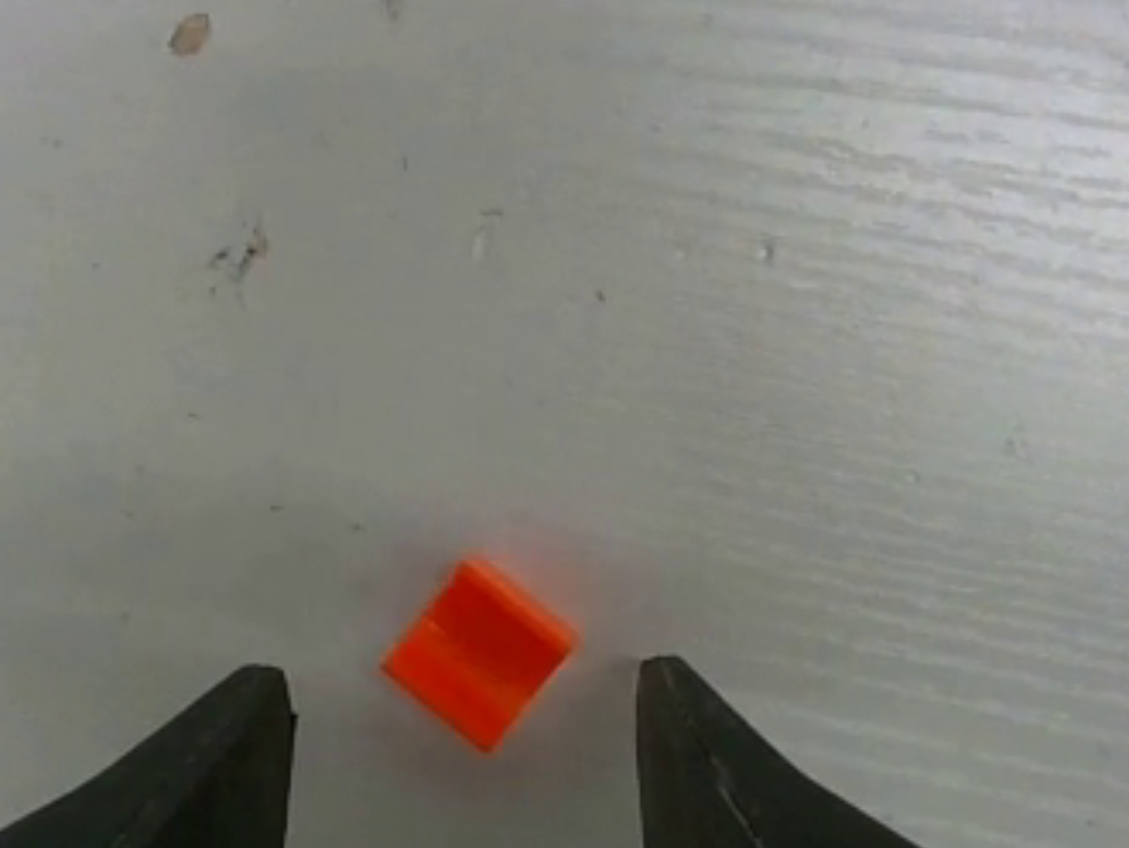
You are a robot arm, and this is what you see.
I'm curious how wide the orange-red brick at pixel (480, 658) is. (in centimetres)
Answer: 1.6 centimeters.
What depth does the camera see the orange-red brick at pixel (480, 658) at?
1: 3.3 centimeters 2: 33.2 centimeters 3: 15.4 centimeters 4: 7.1 centimeters
Answer: 3
